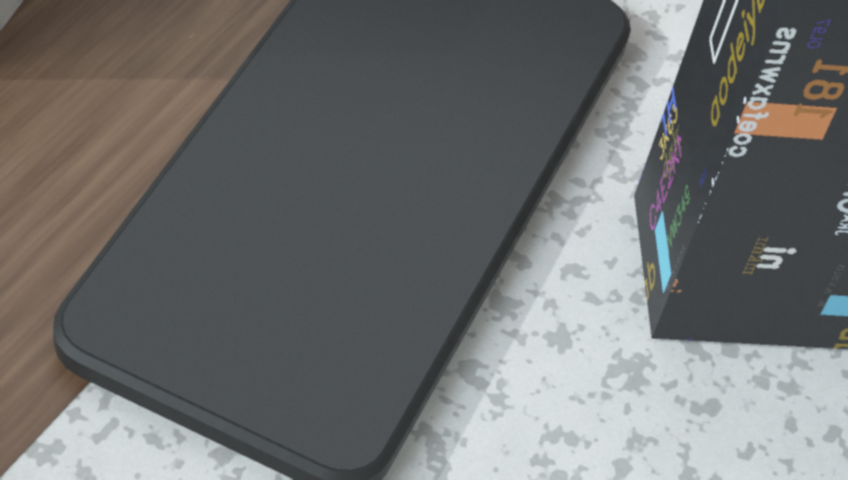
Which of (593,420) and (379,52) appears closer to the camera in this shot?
(593,420)

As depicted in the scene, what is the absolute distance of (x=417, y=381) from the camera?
37.2 centimetres

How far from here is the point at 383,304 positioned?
1.253 feet

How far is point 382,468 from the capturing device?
36.0 cm

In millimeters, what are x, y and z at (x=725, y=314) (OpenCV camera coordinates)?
(63, 15, 389)

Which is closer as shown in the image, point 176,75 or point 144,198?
point 144,198

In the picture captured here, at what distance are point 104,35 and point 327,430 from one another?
11.9 cm

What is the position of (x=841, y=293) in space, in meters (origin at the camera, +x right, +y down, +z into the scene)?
(0.086, 0.011, 0.384)

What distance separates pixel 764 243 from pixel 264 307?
3.96 inches

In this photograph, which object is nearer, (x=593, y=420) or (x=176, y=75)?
(x=593, y=420)

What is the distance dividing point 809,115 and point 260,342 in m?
0.116

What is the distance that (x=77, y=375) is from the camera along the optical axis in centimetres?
37.0

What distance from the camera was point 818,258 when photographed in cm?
37.5

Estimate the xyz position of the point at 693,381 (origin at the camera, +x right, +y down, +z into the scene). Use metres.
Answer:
(0.056, 0.030, 0.391)

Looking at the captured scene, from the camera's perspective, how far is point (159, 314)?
37.3 cm

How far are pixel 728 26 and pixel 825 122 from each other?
1.04 inches

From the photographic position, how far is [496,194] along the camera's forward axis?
40.4 centimetres

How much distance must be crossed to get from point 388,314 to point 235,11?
0.317 ft

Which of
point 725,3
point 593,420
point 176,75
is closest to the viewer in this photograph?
point 725,3

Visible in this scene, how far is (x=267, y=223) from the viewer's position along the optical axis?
15.38 inches

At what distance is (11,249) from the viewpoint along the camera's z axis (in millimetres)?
388

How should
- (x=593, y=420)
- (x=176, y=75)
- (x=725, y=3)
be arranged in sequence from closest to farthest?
(x=725, y=3)
(x=593, y=420)
(x=176, y=75)

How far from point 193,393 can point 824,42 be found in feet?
0.447
